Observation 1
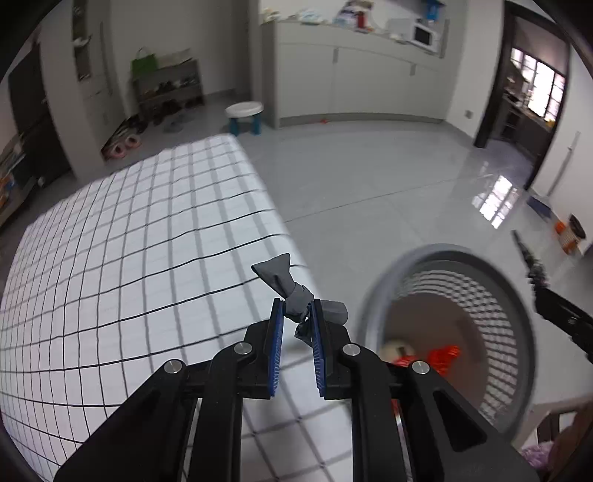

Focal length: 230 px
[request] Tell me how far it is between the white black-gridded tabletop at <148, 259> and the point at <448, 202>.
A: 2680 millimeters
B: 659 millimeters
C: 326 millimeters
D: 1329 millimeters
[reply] D
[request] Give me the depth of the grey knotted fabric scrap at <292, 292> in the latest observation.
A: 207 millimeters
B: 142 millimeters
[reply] B
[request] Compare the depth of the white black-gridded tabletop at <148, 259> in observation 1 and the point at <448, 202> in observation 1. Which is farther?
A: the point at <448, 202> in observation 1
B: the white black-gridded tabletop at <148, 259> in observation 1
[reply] A
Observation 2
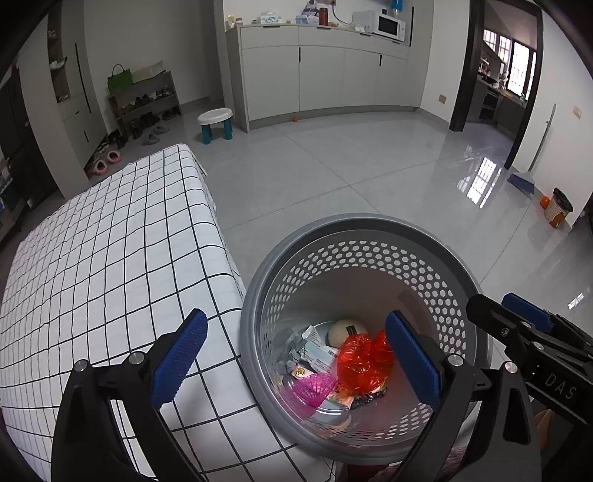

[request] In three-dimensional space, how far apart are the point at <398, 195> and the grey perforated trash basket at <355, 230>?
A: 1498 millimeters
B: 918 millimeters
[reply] B
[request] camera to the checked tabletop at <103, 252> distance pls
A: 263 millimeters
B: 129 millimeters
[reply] A
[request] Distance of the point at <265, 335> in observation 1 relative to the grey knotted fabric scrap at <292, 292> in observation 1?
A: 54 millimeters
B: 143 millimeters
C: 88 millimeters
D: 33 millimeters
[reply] A
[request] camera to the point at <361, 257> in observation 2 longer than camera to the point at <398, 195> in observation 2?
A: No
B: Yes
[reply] A
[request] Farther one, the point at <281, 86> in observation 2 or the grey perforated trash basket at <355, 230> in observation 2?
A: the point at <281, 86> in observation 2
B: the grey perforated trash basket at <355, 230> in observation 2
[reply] A
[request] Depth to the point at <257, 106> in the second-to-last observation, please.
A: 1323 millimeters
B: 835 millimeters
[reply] A
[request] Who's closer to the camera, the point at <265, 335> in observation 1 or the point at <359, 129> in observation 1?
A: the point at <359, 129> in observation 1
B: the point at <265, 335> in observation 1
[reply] B
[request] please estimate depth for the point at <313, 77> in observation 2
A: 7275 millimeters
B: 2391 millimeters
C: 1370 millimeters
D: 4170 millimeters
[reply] C
